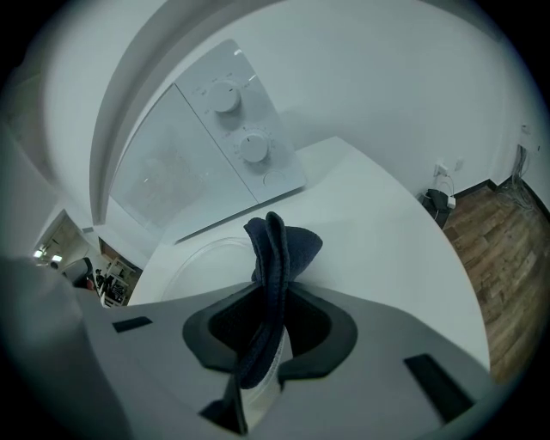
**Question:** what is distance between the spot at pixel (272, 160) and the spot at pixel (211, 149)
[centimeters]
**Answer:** 9

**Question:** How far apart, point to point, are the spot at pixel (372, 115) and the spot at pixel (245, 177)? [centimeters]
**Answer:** 58

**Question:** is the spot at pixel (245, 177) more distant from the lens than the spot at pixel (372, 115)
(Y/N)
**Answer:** N

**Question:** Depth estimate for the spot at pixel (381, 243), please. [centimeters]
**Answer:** 12

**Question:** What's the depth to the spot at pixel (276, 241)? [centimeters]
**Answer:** 9

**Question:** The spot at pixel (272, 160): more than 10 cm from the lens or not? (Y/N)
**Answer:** Y

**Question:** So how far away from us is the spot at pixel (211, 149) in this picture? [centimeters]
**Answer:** 17

